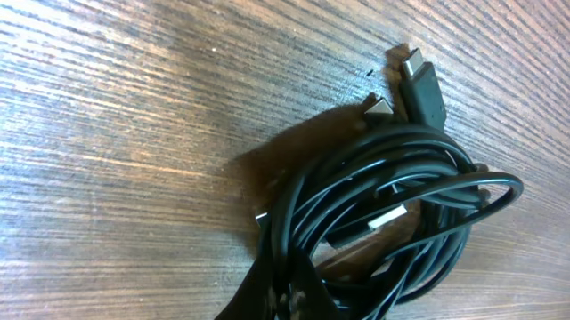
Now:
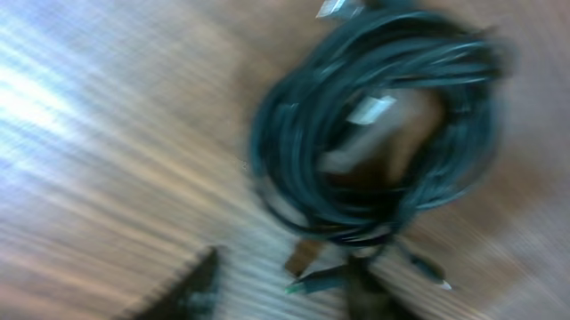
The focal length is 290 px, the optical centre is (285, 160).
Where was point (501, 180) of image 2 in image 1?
hidden
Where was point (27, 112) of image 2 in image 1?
out of view
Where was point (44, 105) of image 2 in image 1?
out of view
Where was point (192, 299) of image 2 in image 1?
on the gripper
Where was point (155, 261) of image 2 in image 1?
out of view
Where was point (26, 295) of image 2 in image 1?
out of view
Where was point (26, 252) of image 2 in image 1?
out of view
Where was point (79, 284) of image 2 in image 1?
out of view
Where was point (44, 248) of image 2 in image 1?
out of view
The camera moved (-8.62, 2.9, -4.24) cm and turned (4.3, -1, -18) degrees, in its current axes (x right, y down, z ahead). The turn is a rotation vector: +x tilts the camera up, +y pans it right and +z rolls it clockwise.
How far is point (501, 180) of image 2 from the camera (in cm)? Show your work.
Same point in image 1: hidden, so can't triangulate
Depth ≈ 16.3 cm
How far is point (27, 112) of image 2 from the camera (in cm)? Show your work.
Same point in image 1: out of view, so can't triangulate
Depth ≈ 9.9 cm
